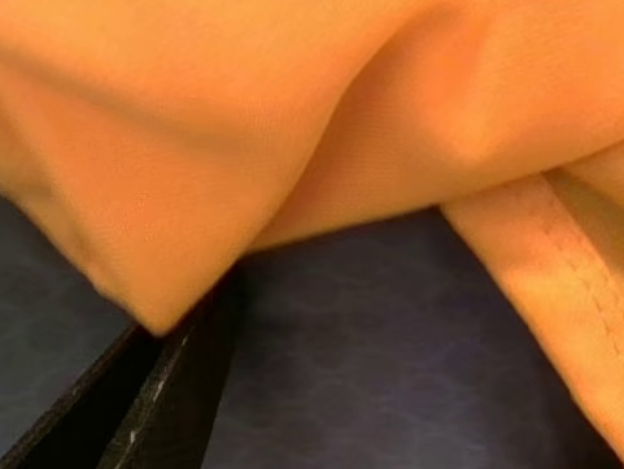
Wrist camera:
### Distance of the spot at (436, 72) from camera < 6.6 centimeters?
No

### Distance of the spot at (26, 283) from camera < 4.6 centimeters?
No

### Distance of the spot at (357, 392) from camera < 6 centimeters?
No

### Distance of the spot at (413, 122) from camera < 21 centimeters?
Yes

### Distance of the spot at (606, 94) from camera < 21 centimeters?
Yes

### Distance of the spot at (561, 27) from camera < 4 centimeters?
No

### What's the depth to the spot at (334, 157)? A rough figure will do.
~10 centimeters

